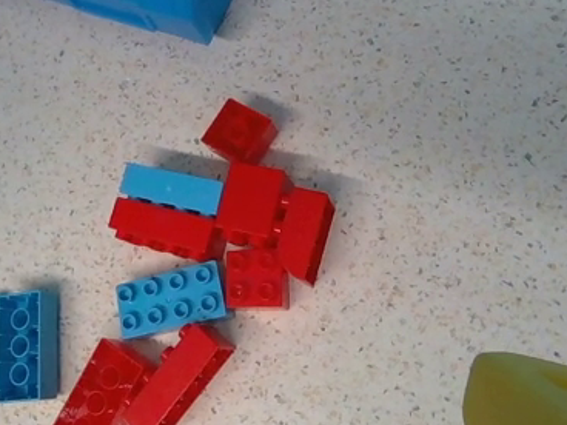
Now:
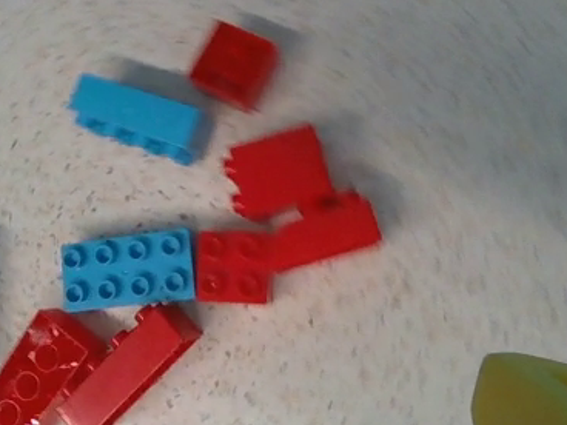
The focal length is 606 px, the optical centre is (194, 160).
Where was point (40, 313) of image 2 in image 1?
[102, 341]
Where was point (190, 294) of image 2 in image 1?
[222, 312]
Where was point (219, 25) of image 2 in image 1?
[226, 101]
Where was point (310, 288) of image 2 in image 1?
[319, 301]
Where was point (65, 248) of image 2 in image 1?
[119, 287]
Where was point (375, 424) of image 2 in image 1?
[384, 408]
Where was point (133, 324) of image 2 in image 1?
[177, 340]
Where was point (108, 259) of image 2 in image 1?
[154, 291]
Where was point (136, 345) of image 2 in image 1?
[181, 357]
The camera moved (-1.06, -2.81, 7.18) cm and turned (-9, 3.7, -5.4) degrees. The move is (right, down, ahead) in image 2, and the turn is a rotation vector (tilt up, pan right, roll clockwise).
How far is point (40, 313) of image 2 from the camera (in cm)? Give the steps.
Same point in image 1: (102, 341)
Lens distortion: small
Corrected for the turn = (102, 341) rotated by (9, -3.7, 5.4) degrees = (53, 232)
Disparity in y = 232 − 313 = -81 px
Pixels from centre = 232 − 160 = 72 px
Depth = (focal length × move down − pixels from centre × move ahead) / disparity = (606 × (-2.81) − 72 × 7.18) / (-81) = (-1702.86 − 516.96) / (-81) = -2219.82 / (-81) = 27.4 cm
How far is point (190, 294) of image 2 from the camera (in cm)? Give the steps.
Same point in image 1: (222, 312)
Lens distortion: small
Corrected for the turn = (222, 312) rotated by (9, -3.7, 5.4) degrees = (173, 214)
Disparity in y = 214 − 294 = -80 px
Pixels from centre = 214 − 160 = 54 px
Depth = (focal length × move down − pixels from centre × move ahead) / disparity = (606 × (-2.81) − 54 × 7.18) / (-80) = (-1702.86 − 387.72) / (-80) = -2090.58 / (-80) = 26.1 cm
